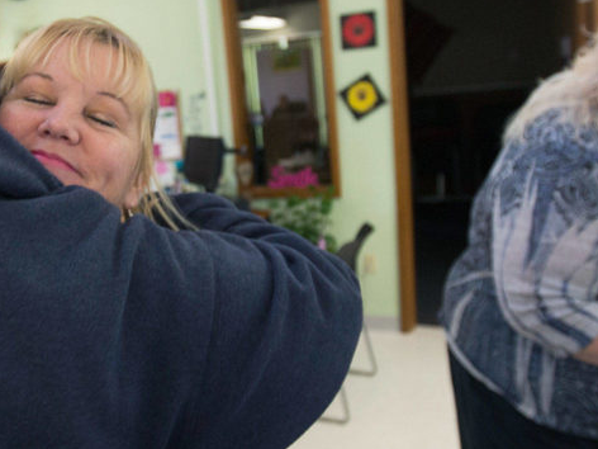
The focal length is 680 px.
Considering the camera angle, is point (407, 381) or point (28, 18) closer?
point (407, 381)

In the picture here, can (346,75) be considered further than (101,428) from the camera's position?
Yes

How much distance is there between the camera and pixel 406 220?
4511 millimetres

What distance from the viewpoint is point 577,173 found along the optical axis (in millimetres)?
1332

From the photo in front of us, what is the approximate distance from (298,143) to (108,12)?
1750mm

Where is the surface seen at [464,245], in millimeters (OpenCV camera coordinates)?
(1392, 192, 6112)

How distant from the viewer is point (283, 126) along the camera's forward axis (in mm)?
4825

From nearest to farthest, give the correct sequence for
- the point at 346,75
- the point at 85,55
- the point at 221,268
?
the point at 221,268 < the point at 85,55 < the point at 346,75

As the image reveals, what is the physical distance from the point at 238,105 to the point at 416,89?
156 inches

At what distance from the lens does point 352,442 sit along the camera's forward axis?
309 centimetres

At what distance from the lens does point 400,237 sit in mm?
4522

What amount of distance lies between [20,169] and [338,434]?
9.25 feet

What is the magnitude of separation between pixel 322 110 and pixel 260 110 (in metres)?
0.46

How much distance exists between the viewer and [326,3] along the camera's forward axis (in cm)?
444

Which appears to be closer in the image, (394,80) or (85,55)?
(85,55)

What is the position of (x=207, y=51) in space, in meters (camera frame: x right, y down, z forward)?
(-0.64, -1.17, 4.69)

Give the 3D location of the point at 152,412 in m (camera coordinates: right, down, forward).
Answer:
(-0.13, 0.17, 0.60)

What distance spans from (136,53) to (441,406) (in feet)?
9.51

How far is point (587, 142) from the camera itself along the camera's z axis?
4.44 feet

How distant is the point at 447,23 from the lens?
331 inches

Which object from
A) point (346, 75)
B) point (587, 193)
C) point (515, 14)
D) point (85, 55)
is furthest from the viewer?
point (515, 14)

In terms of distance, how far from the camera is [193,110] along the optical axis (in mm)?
4939

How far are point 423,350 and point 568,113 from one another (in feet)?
9.72
